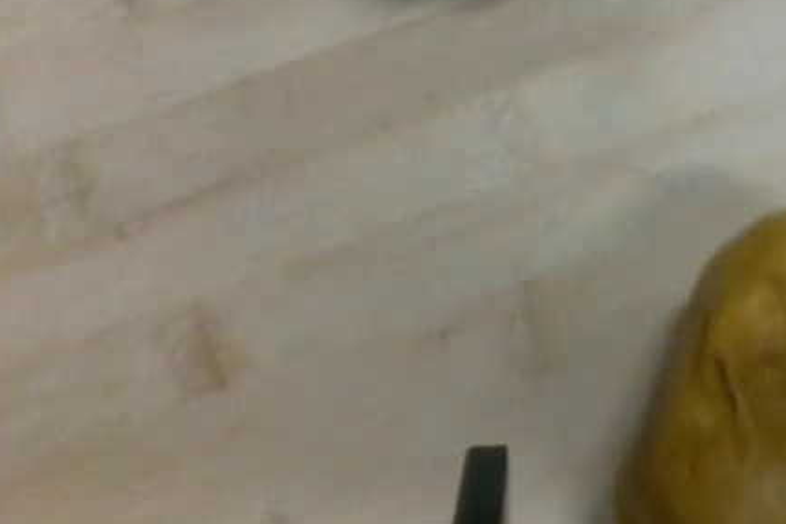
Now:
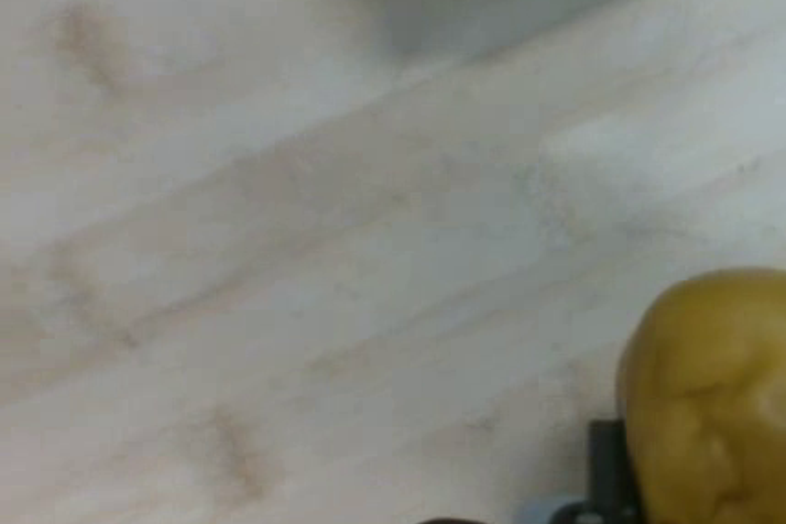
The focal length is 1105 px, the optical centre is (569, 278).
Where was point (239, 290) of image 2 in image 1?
[228, 195]
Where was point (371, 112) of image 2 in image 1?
[363, 46]
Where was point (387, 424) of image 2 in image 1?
[353, 327]
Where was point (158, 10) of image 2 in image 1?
out of view
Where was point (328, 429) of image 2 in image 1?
[298, 328]
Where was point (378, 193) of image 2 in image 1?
[363, 117]
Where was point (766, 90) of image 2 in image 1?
[725, 51]
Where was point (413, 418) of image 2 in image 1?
[377, 323]
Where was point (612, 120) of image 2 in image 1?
[583, 67]
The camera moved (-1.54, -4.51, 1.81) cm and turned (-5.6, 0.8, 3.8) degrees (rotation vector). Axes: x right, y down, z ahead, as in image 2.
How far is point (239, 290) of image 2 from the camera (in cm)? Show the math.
Same point in image 1: (228, 195)
Lens distortion: small
With the camera's turn undone = (228, 195) rotated by (5.6, -0.8, -3.8) degrees = (199, 109)
Disparity in y = 109 − 290 = -181 px
Pixels from centre = 109 − 278 = -169 px
Depth = (focal length × move down − pixels from centre × move ahead) / disparity = (1105 × (-4.51) − (-169) × 1.81) / (-181) = (-4983.55 − (-305.89)) / (-181) = -4677.66 / (-181) = 25.8 cm
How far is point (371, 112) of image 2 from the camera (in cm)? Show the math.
Same point in image 1: (363, 46)
Lens distortion: small
With the camera's turn undone = (363, 46) rotated by (5.6, -0.8, -3.8) degrees = (323, -55)
Disparity in y = -55 − 112 = -167 px
Pixels from centre = -55 − 278 = -333 px
Depth = (focal length × move down − pixels from centre × move ahead) / disparity = (1105 × (-4.51) − (-333) × 1.81) / (-167) = (-4983.55 − (-602.73)) / (-167) = -4380.82 / (-167) = 26.2 cm
